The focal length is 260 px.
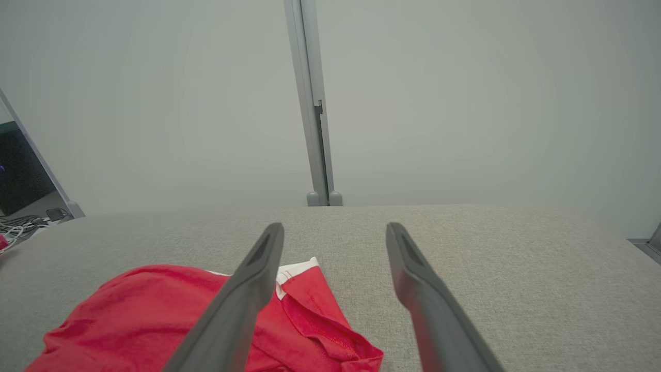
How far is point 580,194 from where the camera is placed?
0.67 meters

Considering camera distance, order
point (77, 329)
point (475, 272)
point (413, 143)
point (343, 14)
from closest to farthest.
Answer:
point (77, 329)
point (475, 272)
point (343, 14)
point (413, 143)

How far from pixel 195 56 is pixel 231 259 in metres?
0.59

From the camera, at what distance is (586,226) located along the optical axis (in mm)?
359

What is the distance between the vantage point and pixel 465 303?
0.26 meters

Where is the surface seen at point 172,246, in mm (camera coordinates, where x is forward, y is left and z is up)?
(387, 242, -62)

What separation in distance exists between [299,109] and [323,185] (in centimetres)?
23.2

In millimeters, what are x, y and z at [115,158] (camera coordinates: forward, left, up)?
(840, 721, 157)

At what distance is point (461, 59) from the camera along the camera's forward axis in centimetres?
56.6

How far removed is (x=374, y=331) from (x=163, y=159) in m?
0.86

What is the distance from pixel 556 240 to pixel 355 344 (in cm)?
31.4

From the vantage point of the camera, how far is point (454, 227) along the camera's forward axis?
1.229ft

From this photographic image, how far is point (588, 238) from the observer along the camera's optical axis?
13.11 inches

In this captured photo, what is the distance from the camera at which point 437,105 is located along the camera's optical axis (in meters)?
0.62

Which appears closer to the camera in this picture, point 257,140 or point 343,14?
point 343,14

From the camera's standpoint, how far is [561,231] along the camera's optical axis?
350 mm

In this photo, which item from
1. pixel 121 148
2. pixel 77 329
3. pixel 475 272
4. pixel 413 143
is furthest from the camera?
pixel 121 148

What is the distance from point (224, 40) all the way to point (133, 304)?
641 mm

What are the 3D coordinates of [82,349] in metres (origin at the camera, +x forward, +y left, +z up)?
(0.204, 0.209, -0.121)

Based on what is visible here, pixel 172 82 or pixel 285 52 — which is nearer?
pixel 285 52

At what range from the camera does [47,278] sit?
34.9cm

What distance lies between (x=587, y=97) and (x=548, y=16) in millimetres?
209

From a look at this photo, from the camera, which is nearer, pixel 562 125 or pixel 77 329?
pixel 77 329
